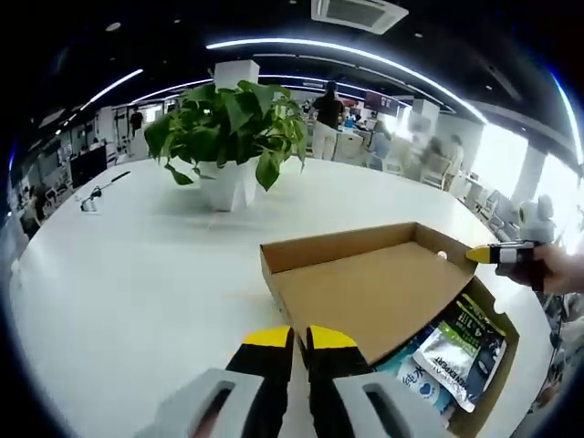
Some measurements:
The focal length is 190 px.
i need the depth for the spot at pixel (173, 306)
0.219 meters
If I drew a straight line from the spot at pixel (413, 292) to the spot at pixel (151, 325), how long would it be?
0.346 meters
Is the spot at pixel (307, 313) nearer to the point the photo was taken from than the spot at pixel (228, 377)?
no
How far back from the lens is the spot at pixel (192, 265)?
0.284 meters
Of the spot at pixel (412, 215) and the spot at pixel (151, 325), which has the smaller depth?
the spot at pixel (151, 325)
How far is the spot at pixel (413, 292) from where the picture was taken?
0.196 meters
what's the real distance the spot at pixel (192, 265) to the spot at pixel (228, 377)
0.277 meters
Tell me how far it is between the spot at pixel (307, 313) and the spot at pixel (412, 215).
0.530 meters
